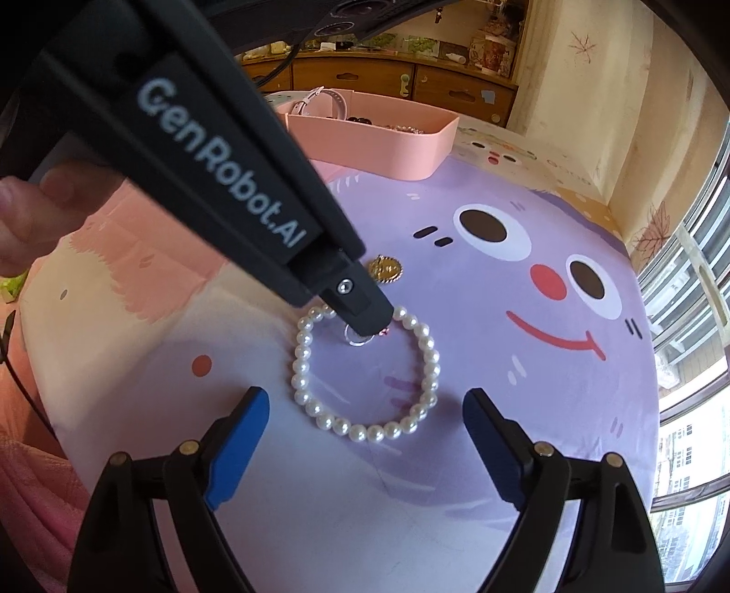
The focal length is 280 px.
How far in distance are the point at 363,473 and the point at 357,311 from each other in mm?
69

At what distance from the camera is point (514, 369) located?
0.133 metres

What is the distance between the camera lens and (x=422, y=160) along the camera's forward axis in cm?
21.1

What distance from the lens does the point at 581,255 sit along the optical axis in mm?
193

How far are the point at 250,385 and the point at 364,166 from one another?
20.6 centimetres

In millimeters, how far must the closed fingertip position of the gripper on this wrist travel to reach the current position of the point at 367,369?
11

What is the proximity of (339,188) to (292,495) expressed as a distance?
21.6 centimetres

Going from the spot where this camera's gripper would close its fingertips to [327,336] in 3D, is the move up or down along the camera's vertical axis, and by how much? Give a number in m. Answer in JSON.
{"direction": "up", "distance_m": 0.025}

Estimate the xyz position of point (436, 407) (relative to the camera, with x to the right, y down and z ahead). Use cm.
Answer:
(3.3, 4.3, 12.2)

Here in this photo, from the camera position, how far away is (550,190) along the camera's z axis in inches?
9.99

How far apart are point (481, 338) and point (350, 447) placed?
8.9 centimetres

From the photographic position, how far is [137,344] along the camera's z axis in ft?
0.426

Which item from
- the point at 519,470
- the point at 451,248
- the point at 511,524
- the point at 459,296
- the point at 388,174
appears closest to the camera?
the point at 519,470

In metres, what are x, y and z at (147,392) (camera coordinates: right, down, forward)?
(-0.121, 0.043, 0.115)

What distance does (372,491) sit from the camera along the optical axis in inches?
3.96

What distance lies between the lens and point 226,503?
0.092 metres

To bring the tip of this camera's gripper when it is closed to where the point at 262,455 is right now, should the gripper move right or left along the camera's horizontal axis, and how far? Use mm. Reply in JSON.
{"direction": "left", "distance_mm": 47}

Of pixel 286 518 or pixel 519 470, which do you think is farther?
pixel 286 518

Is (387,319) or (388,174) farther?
(388,174)

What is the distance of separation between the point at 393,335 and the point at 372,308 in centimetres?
3.5

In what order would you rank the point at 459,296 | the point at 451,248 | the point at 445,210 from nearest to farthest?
the point at 459,296
the point at 451,248
the point at 445,210

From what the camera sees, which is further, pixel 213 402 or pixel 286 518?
pixel 213 402

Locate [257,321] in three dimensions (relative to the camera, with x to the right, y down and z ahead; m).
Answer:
(-0.059, 0.004, 0.143)

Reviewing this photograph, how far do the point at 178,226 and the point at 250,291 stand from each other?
115mm

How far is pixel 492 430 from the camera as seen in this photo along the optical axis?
8.4 cm

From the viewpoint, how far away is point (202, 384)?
122 millimetres

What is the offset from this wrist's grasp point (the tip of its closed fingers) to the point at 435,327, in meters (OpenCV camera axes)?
(0.036, -0.029, 0.017)
